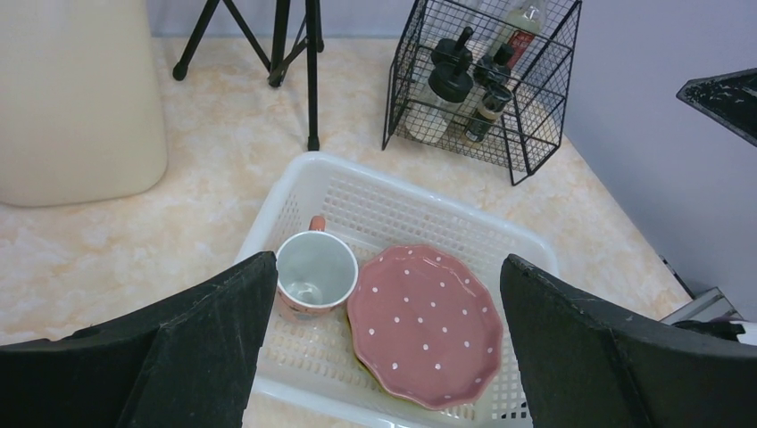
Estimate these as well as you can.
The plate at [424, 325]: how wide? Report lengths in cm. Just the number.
19.4
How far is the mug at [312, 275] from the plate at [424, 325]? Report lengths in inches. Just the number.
5.7
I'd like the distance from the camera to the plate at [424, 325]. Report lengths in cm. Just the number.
45.6
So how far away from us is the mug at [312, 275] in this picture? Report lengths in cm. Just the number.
45.7
